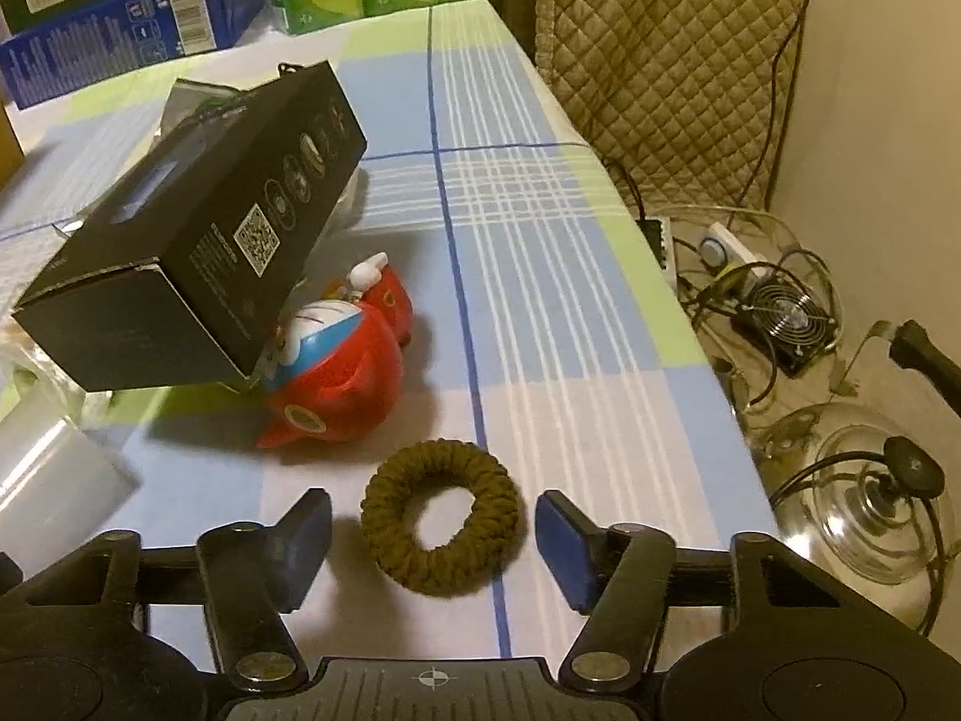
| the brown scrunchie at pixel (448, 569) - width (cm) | 4.6 |
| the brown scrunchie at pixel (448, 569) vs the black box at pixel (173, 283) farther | brown scrunchie |
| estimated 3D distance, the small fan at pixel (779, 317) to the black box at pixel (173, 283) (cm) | 68.2 |
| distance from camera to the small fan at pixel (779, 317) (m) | 0.604 |
